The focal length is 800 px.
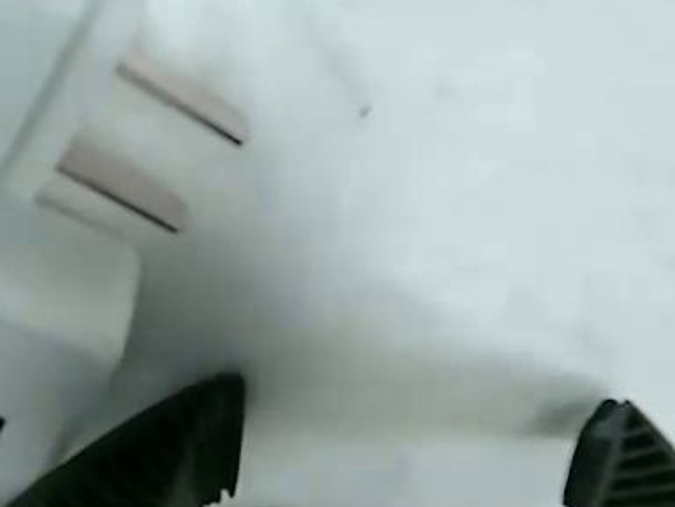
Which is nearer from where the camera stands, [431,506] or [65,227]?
[65,227]

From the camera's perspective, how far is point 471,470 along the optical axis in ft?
0.444

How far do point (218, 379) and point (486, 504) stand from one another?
0.056 metres

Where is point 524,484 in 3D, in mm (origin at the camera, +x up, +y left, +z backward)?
(-39, -31, -139)

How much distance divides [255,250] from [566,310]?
4.5 cm

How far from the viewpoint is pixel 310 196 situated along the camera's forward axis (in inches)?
3.95

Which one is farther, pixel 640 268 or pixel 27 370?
pixel 640 268

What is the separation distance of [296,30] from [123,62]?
0.77 inches

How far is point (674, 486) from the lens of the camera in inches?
4.11

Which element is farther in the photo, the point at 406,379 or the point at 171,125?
the point at 406,379

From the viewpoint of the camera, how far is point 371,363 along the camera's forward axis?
0.117 m

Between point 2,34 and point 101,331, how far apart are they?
3.4cm

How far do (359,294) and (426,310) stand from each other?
1.1cm

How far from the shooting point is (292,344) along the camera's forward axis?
114 millimetres

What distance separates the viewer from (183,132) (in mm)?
94

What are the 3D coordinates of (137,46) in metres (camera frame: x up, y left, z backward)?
(0.023, 0.022, -0.087)

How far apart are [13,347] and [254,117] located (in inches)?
1.49

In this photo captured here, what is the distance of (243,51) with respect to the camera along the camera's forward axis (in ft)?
0.292

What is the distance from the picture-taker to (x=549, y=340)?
0.390 feet

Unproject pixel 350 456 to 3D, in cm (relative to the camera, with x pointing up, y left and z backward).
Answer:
(-3.3, -0.2, -12.9)

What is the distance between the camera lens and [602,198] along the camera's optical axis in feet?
0.346
